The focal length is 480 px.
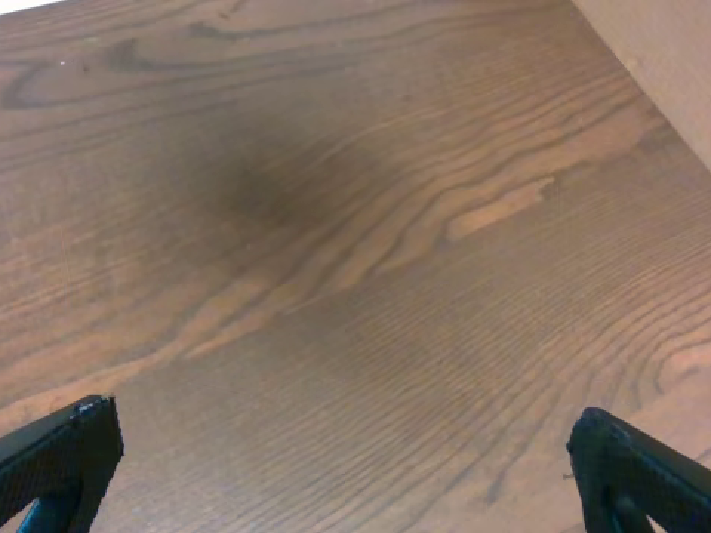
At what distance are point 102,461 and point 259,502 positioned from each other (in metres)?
0.248

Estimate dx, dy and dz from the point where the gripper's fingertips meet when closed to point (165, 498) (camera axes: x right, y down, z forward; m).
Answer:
(-0.118, 0.113, 0.206)

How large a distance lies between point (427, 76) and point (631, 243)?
0.237 meters

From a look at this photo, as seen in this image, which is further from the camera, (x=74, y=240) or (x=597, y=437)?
(x=74, y=240)

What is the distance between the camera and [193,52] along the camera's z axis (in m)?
0.424

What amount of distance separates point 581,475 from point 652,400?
34.4 cm

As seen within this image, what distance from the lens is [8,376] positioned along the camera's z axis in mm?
310

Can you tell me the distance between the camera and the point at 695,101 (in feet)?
1.498

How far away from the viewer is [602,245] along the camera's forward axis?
16.47 inches

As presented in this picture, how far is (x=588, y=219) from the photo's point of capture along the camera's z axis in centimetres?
42.5

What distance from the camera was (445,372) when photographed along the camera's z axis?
1.175 feet

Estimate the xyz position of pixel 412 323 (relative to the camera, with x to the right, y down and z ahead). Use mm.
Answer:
(43, 43, 367)

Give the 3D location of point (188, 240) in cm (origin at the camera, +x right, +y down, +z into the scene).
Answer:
(-12.7, -2.0, 36.3)

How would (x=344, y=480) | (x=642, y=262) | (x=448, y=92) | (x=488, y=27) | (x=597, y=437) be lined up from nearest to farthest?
(x=597, y=437) < (x=344, y=480) < (x=642, y=262) < (x=448, y=92) < (x=488, y=27)

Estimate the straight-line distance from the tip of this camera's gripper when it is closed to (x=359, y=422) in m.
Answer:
0.252

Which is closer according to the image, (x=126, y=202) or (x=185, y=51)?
(x=126, y=202)

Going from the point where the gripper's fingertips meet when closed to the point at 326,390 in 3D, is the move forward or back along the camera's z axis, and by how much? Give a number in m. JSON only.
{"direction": "forward", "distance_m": 0.245}

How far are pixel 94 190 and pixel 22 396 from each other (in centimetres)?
15.6

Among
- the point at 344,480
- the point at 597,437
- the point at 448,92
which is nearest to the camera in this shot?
the point at 597,437

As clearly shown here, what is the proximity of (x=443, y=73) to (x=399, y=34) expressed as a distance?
0.060m

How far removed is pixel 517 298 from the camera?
0.389m

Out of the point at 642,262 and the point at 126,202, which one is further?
the point at 642,262

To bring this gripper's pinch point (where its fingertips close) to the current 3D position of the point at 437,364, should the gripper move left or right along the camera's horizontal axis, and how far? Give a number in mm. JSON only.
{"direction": "right", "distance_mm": 64}

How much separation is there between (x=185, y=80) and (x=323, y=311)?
0.238 m

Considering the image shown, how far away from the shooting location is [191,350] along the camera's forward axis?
33.6 centimetres

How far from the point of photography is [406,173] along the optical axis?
41.3 centimetres

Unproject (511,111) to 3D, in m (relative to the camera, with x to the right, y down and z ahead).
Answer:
(0.147, -0.146, 0.455)
